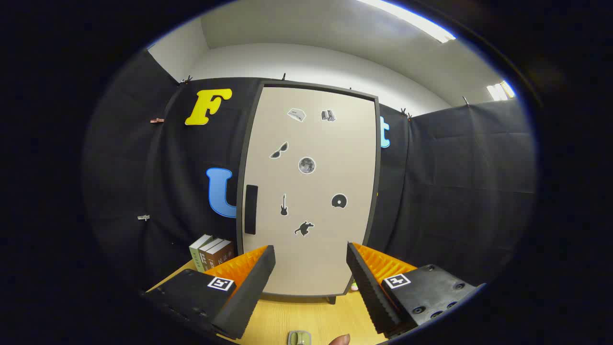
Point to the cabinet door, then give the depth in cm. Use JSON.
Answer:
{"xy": [311, 191], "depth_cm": 41.0}

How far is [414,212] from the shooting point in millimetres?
904

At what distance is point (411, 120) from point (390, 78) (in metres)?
0.665

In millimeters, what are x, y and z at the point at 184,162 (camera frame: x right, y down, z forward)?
(-753, -114, 715)

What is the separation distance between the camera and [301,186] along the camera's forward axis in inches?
16.06

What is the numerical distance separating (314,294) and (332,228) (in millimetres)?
338

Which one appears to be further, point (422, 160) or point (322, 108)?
point (422, 160)

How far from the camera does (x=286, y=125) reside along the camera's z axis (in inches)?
15.89

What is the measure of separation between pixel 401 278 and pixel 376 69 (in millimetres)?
1856

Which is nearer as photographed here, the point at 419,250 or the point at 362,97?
the point at 362,97

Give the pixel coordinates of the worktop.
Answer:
(282, 321)

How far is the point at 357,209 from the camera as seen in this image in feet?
1.374

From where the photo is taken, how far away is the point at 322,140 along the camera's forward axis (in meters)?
0.411

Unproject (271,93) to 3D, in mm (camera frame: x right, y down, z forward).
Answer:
(-118, -295, 399)

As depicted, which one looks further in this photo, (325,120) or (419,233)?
(419,233)

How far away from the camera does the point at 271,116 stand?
0.401 metres

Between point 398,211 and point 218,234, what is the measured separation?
1.235 metres

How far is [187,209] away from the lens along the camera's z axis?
2.343ft

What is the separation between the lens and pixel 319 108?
409 millimetres
